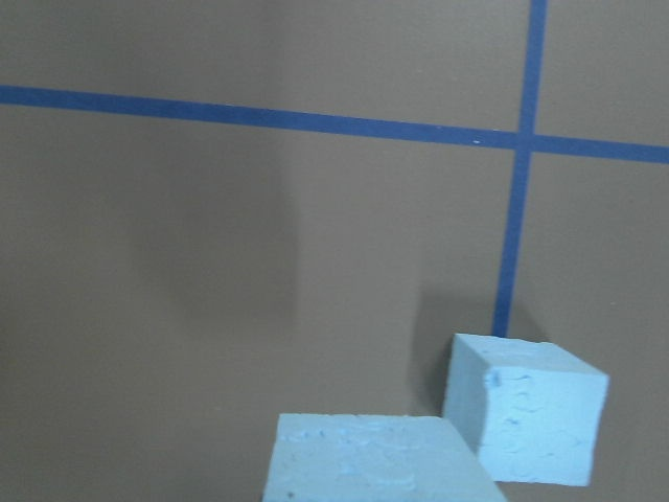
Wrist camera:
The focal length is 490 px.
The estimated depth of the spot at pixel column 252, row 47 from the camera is 27cm.
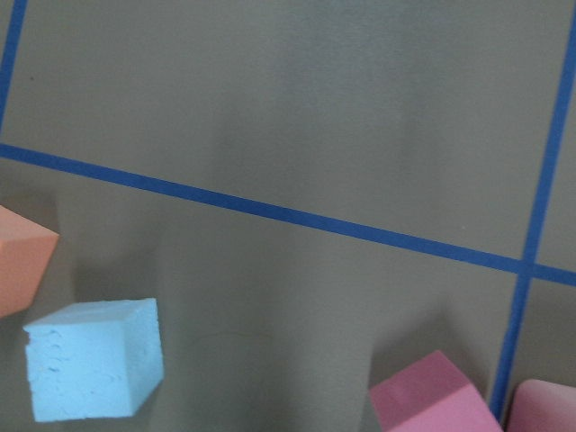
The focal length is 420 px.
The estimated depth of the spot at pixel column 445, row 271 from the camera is 30cm.
